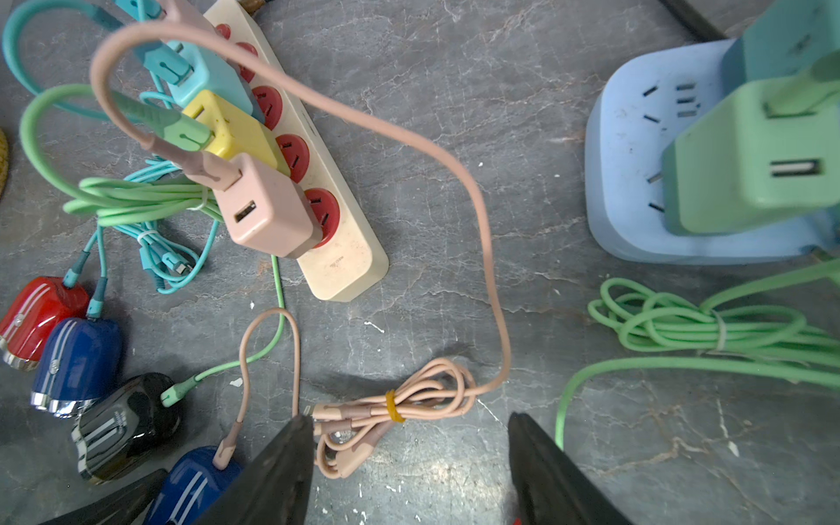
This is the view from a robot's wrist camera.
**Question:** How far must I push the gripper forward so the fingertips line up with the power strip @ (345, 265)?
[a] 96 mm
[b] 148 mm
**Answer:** a

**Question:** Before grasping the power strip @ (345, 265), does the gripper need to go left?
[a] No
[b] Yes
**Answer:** b

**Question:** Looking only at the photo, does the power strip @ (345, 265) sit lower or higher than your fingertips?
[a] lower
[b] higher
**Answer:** b

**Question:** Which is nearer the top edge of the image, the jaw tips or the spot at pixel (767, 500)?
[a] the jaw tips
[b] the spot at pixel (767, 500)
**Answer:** a

